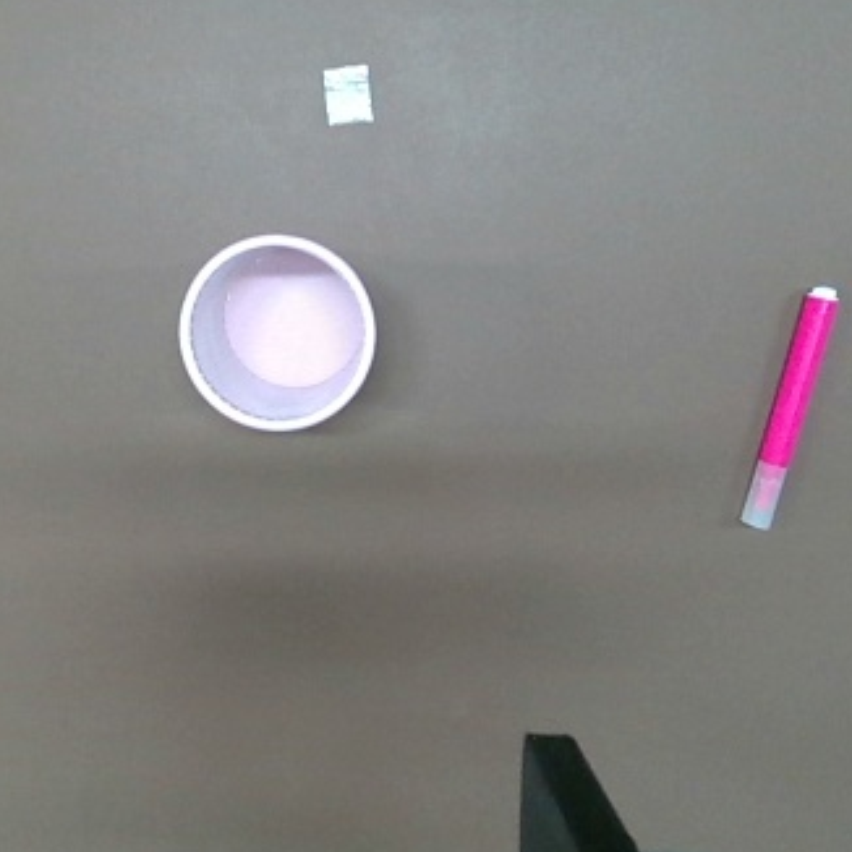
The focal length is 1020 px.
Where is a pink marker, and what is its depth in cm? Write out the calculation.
Location: (801, 369)
Endpoints: (755, 525), (825, 289)
Apparent span = √((825 - 755)² + (525 - 289)²) = 246 px
True span ≈ 12.9 cm
Distance from the camera = focal length · true span / apparent span = 1020 · 12.9 / 246 = 53.5 cm
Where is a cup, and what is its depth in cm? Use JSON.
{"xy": [278, 317], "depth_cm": 53.0}
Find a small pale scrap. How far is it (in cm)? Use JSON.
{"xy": [343, 82], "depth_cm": 53.2}
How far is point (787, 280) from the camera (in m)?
0.526
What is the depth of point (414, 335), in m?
0.549
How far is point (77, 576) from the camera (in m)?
0.587
